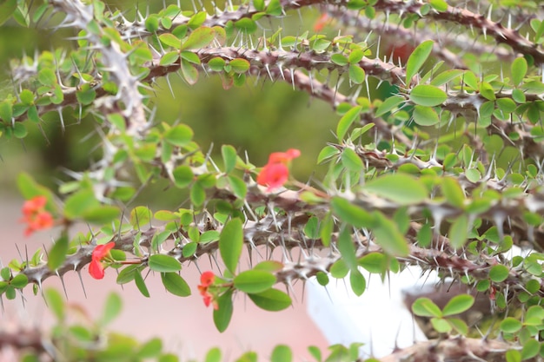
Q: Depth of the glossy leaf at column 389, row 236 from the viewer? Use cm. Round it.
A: 44
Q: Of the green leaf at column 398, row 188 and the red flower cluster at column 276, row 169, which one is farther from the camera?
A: red flower cluster
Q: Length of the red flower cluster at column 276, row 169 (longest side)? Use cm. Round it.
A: 3
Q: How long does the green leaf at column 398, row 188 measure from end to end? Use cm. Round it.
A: 3
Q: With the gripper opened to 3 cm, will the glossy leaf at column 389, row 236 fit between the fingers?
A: yes
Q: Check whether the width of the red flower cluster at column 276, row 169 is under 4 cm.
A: yes
